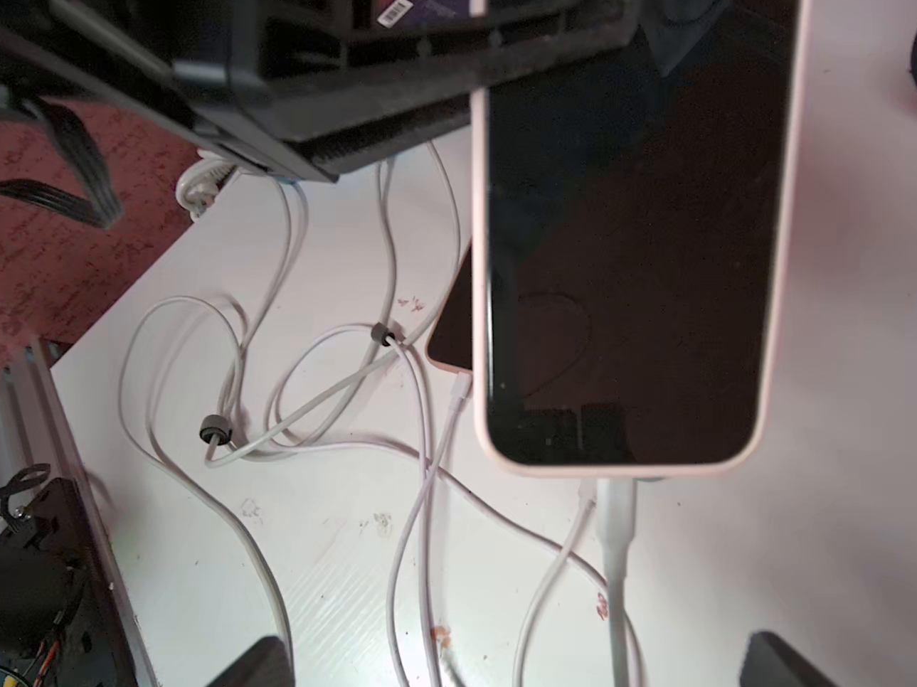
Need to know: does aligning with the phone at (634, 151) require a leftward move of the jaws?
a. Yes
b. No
b
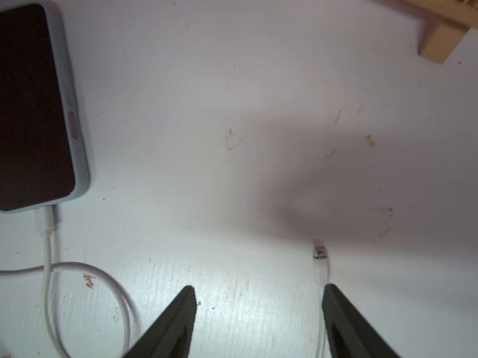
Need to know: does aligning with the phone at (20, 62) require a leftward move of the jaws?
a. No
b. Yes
b
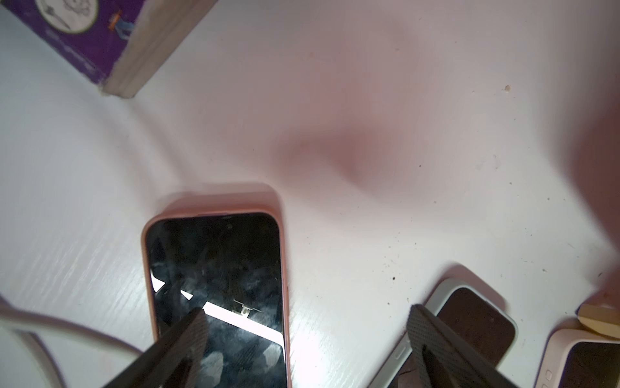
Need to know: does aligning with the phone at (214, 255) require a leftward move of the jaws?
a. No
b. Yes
b
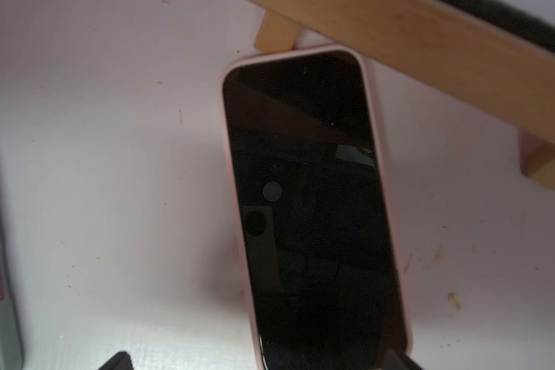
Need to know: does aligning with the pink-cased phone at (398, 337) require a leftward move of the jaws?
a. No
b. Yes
a
